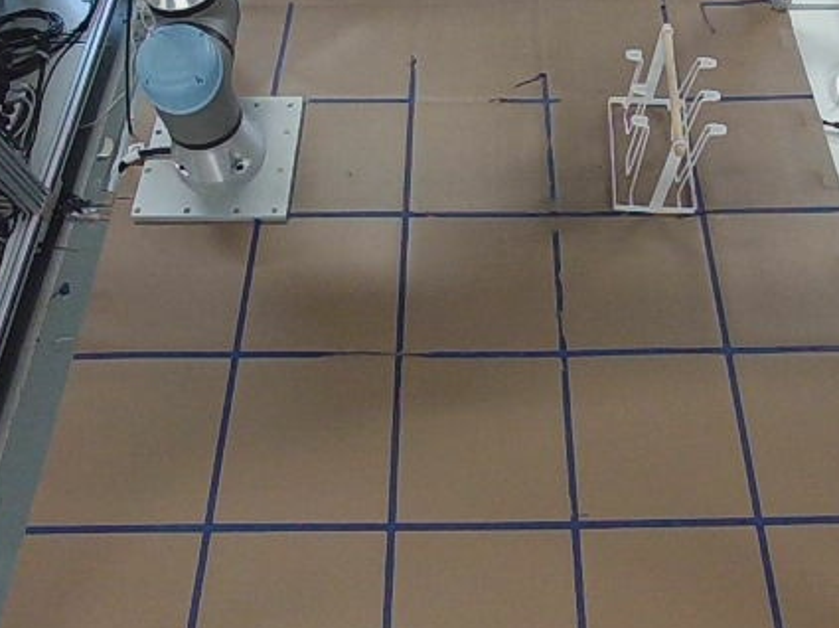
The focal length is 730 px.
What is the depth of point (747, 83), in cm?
130.7
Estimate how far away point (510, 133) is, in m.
1.261
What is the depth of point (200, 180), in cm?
118.6
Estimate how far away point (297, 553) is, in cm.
93.1
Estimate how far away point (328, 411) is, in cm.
102.1
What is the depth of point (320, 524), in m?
0.948
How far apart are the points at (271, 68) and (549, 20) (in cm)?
53.1
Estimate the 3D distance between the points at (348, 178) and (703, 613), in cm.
81.7
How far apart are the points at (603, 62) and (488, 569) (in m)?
0.887
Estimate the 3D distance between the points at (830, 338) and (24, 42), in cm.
238.2
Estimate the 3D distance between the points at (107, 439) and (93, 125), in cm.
162.6
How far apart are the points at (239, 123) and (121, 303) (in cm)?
32.7
